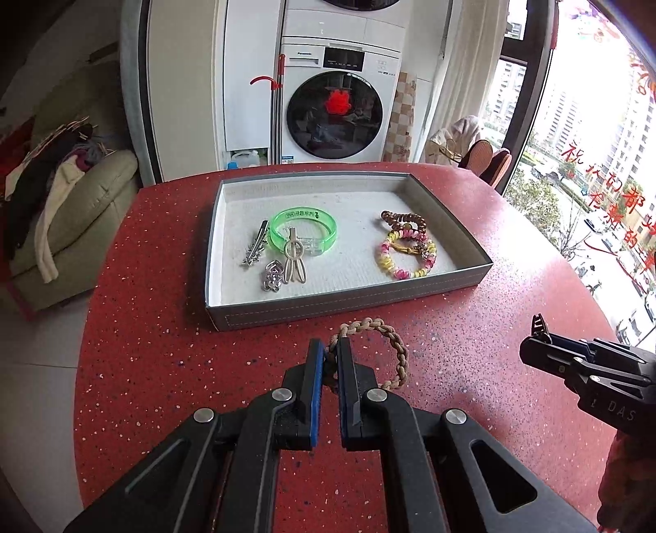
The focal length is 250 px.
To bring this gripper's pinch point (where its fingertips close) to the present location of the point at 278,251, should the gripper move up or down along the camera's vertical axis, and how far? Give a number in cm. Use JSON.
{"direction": "up", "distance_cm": 6.5}

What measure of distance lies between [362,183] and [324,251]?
0.16 meters

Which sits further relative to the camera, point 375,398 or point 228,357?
point 228,357

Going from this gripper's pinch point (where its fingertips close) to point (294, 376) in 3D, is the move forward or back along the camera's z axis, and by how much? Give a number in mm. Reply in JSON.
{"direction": "back", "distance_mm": 39}

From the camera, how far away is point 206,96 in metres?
0.65

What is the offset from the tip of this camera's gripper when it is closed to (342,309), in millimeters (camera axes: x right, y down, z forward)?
(10, -10, 87)

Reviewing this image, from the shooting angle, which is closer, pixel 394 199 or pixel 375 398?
pixel 375 398

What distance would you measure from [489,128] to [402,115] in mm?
589

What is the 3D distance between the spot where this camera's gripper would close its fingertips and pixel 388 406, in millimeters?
63

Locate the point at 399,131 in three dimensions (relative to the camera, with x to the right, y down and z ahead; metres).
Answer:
(0.396, -0.865, 1.252)

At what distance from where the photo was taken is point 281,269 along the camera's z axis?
23.9 cm

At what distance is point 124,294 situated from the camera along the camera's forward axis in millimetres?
207

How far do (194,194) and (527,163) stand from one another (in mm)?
5540

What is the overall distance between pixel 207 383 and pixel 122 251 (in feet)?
0.75

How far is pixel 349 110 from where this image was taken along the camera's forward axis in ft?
3.49

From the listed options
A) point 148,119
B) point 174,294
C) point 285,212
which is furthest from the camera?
point 148,119

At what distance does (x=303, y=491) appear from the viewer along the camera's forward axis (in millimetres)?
124

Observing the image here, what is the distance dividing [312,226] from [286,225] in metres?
0.03

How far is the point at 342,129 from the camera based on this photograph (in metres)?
1.14

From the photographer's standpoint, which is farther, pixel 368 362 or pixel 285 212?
pixel 285 212

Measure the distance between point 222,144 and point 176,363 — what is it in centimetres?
111.3

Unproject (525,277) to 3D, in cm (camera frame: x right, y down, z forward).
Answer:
(28.8, -0.5, 29.4)

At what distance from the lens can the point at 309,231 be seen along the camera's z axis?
29.0cm

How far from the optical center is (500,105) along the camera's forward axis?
1151mm

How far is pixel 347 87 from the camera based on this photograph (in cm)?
96.3

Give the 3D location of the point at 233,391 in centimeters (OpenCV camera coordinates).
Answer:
(-7.3, 8.3, 16.6)

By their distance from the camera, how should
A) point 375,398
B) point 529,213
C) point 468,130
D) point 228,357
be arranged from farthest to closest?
1. point 529,213
2. point 468,130
3. point 228,357
4. point 375,398
